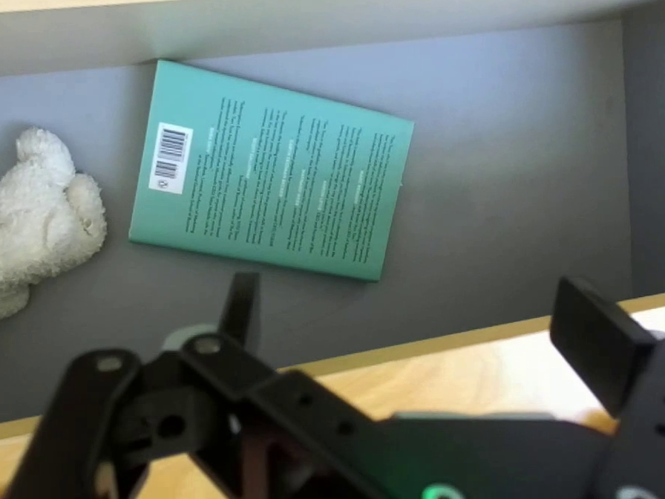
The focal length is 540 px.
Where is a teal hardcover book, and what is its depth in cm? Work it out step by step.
Pixel: (272, 167)
Endpoints: (143, 150), (397, 192)
Apparent span = sqrt((397 - 143)^2 + (192 - 150)^2) = 257 px
Actual span ≈ 23.4 cm
Distance = focal length * actual span / apparent span = 540 * 23.4 / 257 = 49.2 cm
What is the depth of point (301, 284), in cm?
53.6
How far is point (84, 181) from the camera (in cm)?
46.3
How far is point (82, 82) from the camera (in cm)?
47.2
